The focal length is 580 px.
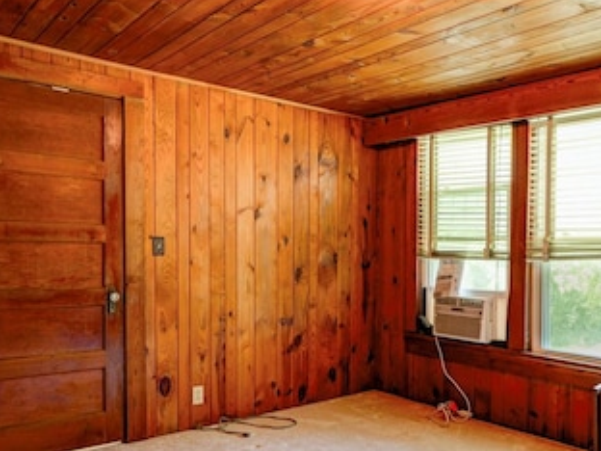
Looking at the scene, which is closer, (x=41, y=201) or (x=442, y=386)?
(x=41, y=201)

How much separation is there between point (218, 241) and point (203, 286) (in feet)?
1.05

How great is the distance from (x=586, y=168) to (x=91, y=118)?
3011 millimetres

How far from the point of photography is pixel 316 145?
463 centimetres

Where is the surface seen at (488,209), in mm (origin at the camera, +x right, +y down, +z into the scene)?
(1346, -117, 3980)

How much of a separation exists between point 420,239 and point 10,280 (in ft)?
9.04

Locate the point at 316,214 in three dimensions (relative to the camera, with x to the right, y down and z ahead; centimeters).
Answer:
(15, -7, 460)

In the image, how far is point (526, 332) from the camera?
3.67 m

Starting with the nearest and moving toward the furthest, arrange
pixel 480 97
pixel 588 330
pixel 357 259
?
pixel 588 330 < pixel 480 97 < pixel 357 259

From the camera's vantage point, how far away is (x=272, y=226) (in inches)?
172

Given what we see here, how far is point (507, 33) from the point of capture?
283 cm

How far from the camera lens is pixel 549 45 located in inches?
117

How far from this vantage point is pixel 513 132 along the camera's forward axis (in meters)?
3.84

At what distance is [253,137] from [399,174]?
1.23 m

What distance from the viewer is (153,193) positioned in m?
3.87

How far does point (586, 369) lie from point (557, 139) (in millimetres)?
1471

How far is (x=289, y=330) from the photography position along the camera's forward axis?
443 cm

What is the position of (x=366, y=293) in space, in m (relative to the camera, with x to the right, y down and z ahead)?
(0.58, 0.59, 4.89)

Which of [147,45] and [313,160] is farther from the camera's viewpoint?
[313,160]

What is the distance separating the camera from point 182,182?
3.98m

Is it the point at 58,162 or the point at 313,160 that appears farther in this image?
the point at 313,160

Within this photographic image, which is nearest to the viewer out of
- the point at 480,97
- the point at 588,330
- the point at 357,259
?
the point at 588,330

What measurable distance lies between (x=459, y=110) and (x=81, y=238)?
263 centimetres
